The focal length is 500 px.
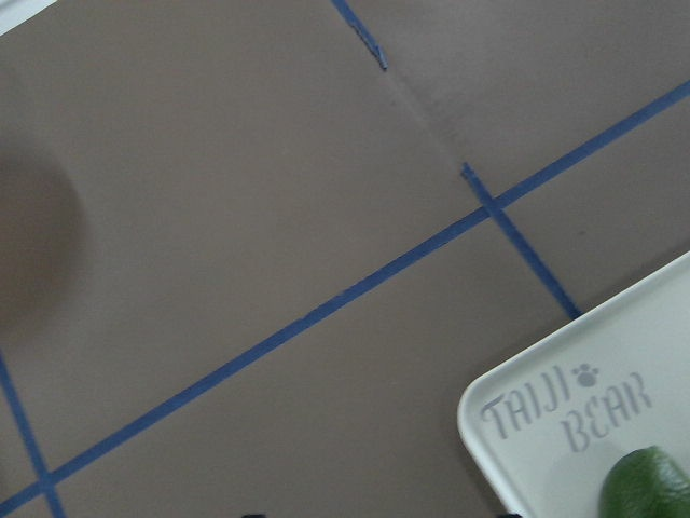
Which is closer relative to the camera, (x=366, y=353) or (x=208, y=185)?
(x=366, y=353)

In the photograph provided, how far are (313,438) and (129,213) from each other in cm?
23.8

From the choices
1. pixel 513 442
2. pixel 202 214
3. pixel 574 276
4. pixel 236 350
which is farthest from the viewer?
pixel 202 214

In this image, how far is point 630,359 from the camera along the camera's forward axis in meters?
0.34

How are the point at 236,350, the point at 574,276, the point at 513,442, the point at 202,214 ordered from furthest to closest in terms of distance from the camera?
the point at 202,214, the point at 236,350, the point at 574,276, the point at 513,442

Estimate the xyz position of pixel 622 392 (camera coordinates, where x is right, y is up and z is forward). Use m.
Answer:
(0.184, -0.086, 0.332)

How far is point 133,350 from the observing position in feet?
1.28

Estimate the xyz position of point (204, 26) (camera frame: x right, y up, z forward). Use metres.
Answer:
(-0.128, 0.213, 0.454)

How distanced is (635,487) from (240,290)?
0.29m

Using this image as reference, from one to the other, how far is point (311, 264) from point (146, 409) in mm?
166

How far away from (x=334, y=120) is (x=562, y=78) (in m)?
0.18

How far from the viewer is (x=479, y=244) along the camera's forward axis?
1.220 ft

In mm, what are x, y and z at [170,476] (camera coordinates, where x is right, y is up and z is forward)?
(-127, -156, 365)

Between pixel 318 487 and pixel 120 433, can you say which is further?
pixel 120 433

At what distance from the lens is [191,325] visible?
390 millimetres

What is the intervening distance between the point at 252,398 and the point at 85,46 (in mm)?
363

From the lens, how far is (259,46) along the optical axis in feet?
1.44

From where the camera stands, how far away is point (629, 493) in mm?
284

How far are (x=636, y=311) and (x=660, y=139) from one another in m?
0.13

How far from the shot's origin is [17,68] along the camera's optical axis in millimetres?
474

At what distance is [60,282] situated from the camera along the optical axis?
0.41 meters

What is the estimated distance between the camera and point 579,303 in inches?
13.84

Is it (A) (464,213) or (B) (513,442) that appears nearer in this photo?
(B) (513,442)
